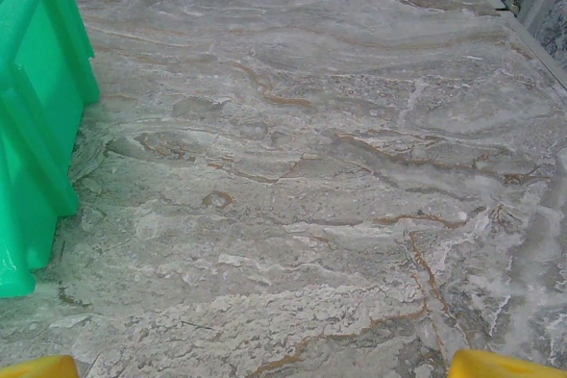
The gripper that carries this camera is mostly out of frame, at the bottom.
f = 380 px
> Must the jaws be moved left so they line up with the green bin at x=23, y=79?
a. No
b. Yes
b.
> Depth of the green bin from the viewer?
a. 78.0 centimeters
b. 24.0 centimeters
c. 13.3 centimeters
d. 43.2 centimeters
c.
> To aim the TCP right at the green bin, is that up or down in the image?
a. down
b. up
b.
